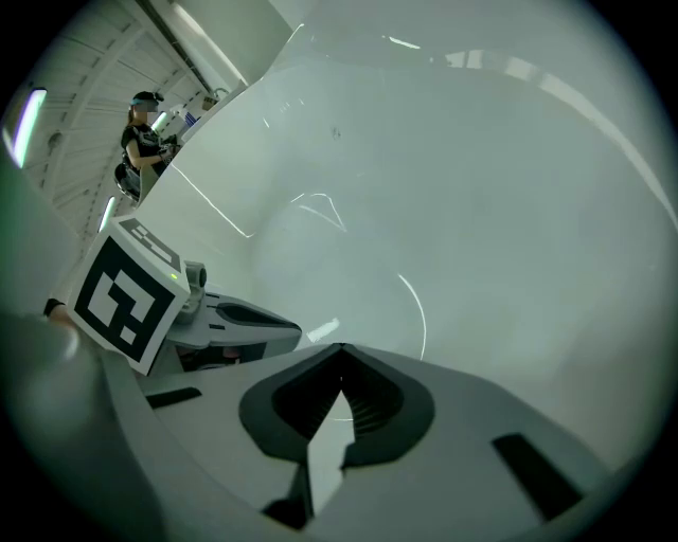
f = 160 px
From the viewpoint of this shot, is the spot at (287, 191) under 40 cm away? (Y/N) N
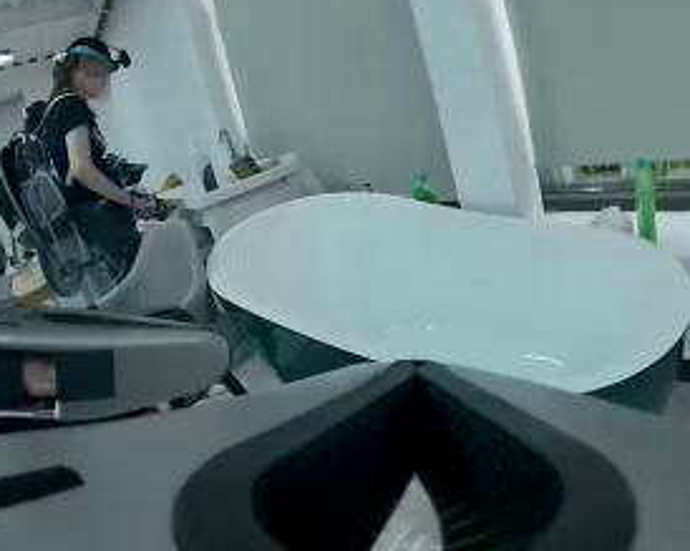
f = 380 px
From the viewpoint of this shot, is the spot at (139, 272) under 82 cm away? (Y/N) N
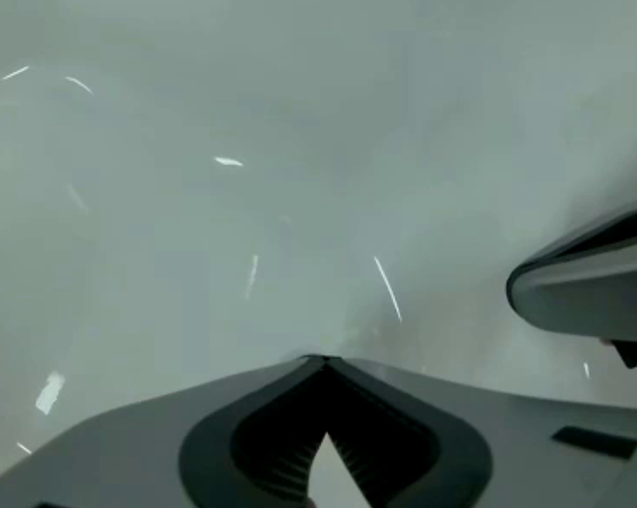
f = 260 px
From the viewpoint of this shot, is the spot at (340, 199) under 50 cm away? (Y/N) Y
